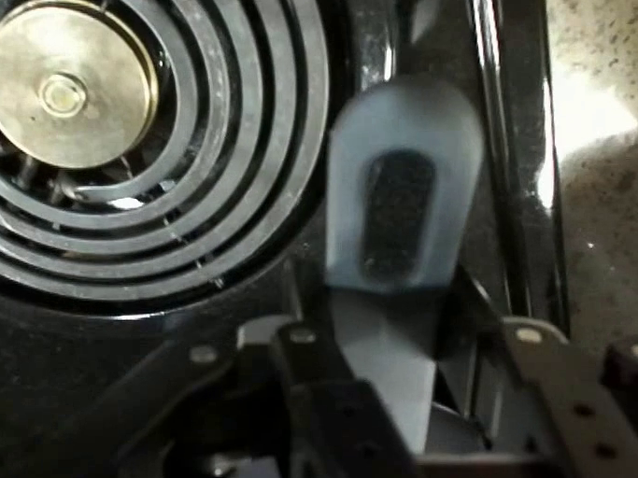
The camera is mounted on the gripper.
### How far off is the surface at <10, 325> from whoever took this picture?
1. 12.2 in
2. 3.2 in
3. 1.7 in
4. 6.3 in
1. 12.2 in

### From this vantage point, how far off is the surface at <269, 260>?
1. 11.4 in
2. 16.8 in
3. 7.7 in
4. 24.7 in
1. 11.4 in

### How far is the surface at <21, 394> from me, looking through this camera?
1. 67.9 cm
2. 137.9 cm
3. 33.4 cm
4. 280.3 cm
3. 33.4 cm

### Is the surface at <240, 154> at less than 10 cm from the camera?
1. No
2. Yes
1. No

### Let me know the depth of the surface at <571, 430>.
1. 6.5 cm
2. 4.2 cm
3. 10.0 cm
3. 10.0 cm

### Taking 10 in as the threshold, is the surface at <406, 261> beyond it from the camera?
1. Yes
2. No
2. No

